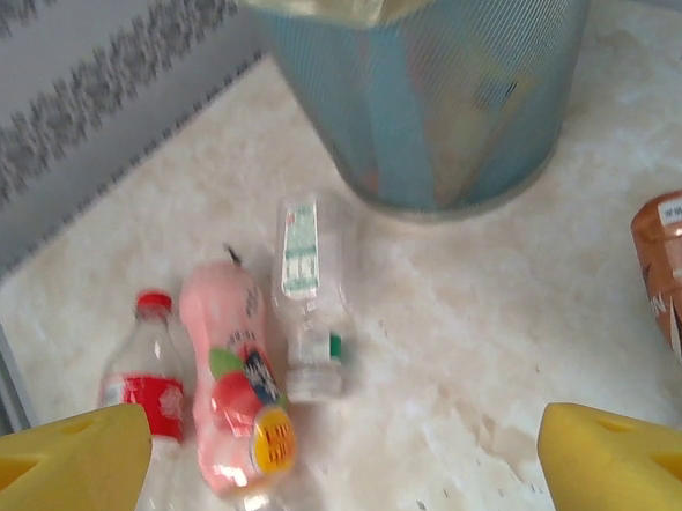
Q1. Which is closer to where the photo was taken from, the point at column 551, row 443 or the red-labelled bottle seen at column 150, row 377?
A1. the point at column 551, row 443

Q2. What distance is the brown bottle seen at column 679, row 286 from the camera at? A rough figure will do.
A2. 27 centimetres

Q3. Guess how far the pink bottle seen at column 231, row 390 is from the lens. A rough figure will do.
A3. 30 centimetres

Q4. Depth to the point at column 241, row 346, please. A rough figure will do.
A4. 33 centimetres

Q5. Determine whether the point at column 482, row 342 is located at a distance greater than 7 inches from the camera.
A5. yes

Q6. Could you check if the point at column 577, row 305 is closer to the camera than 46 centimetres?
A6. yes

